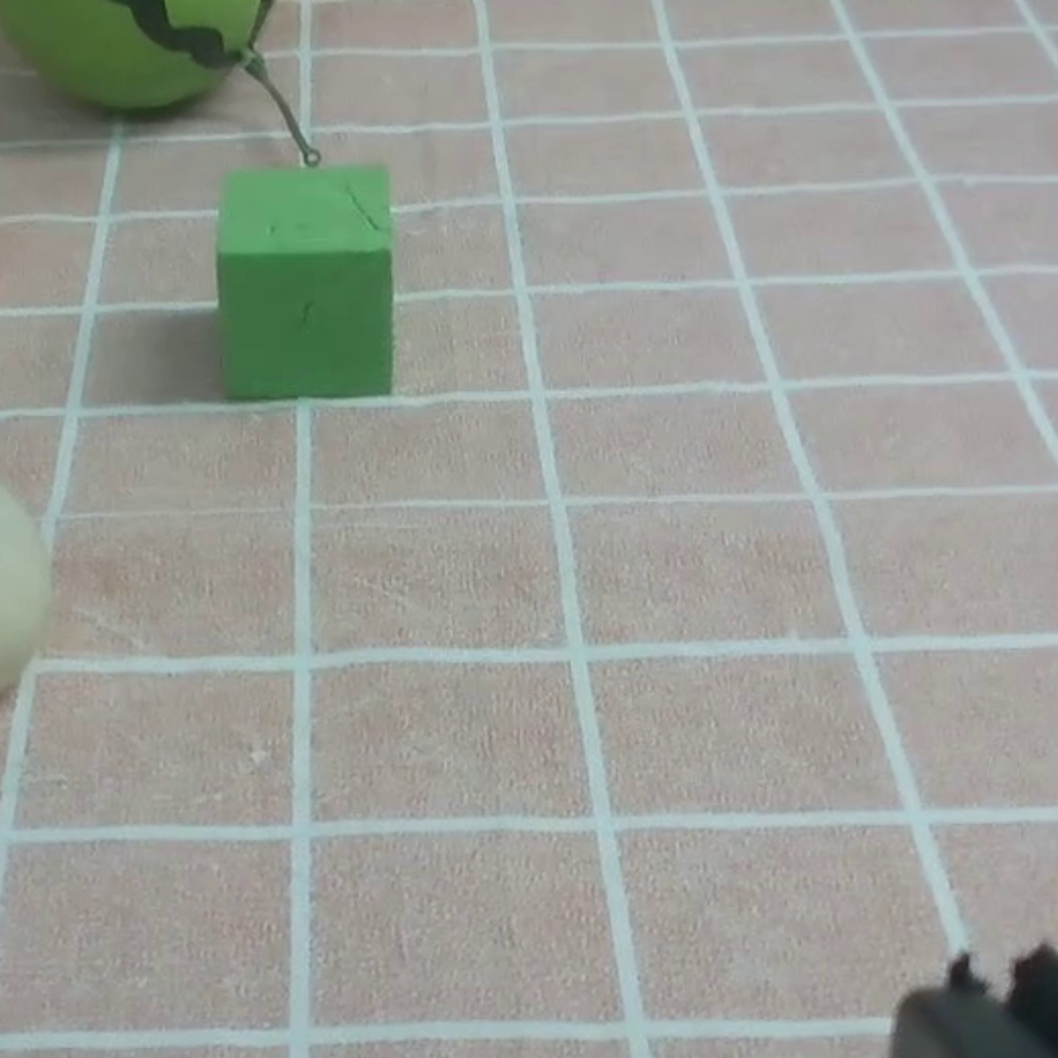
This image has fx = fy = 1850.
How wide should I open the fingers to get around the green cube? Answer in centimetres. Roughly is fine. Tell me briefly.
About 4 cm across.

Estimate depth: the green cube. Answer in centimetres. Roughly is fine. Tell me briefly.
Its depth is about 38 cm.

